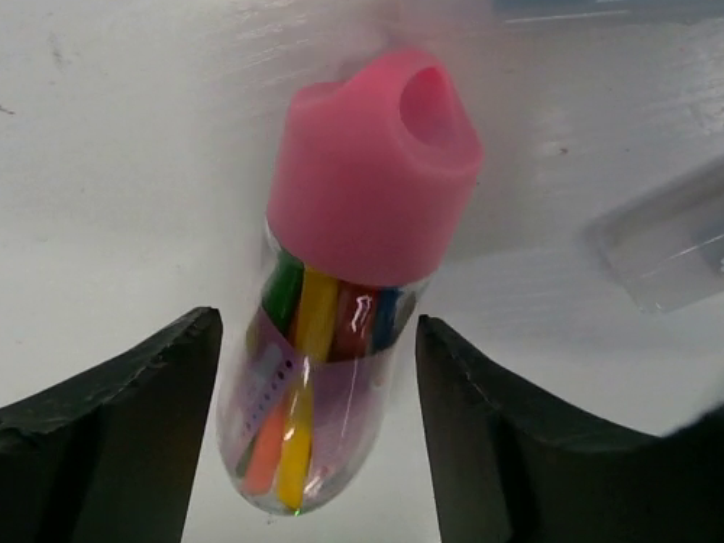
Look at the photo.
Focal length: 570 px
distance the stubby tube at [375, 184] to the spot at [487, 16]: 42mm.
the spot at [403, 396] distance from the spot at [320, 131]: 114mm.
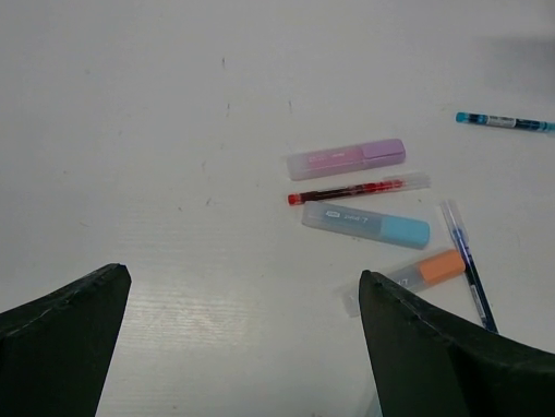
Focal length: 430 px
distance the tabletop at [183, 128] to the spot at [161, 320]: 188mm.
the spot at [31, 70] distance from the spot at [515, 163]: 507mm.
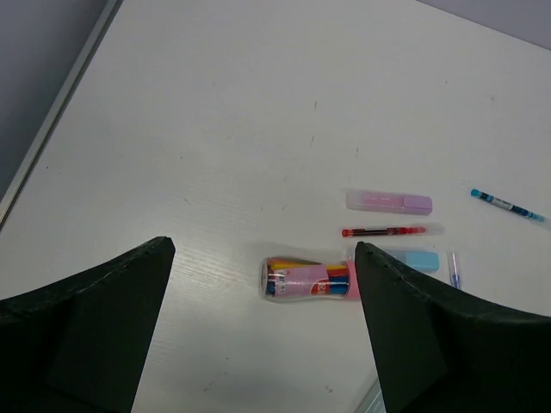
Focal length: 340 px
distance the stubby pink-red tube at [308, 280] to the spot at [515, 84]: 491mm.
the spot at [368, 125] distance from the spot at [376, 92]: 58mm.
